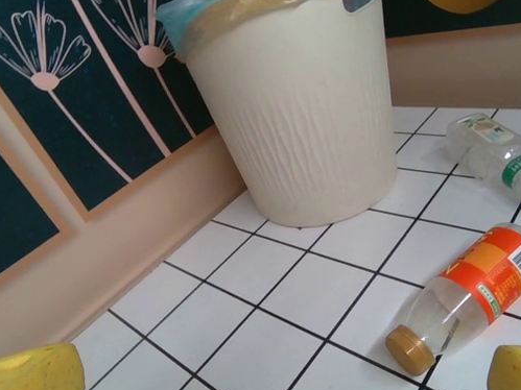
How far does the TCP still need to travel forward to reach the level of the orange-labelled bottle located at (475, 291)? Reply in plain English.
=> Depth-wise, along the approach, the orange-labelled bottle located at (475, 291) lies in front of the fingers by 0.205 m.
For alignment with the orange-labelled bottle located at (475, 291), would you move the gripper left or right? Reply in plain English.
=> In the photo, the orange-labelled bottle located at (475, 291) is found to the right of the gripper.
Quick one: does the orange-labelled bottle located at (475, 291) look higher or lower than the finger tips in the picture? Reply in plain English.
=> The orange-labelled bottle located at (475, 291) is higher in the picture.
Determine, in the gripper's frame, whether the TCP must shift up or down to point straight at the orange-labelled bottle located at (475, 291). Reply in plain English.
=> In the end effector's frame, the vertical direction toward the orange-labelled bottle located at (475, 291) is down.
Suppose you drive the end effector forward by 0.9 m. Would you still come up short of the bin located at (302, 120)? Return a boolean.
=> False
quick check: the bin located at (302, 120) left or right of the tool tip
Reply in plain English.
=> Relative to the end effector, the bin located at (302, 120) falls on the right.
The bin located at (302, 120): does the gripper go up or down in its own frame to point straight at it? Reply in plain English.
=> For pointing at the bin located at (302, 120), the required vertical shift in the gripper frame is down.
